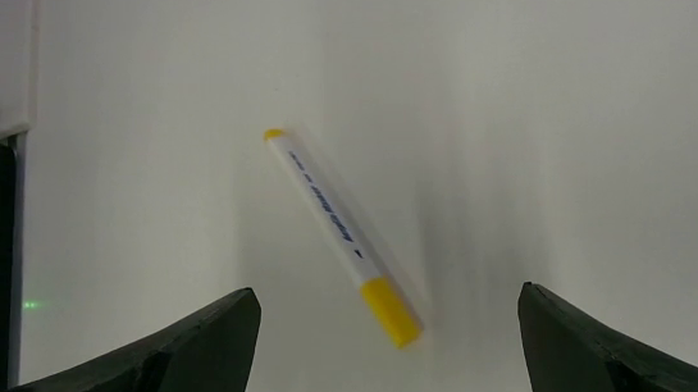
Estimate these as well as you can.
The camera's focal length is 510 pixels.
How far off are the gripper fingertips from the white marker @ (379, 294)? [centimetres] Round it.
6
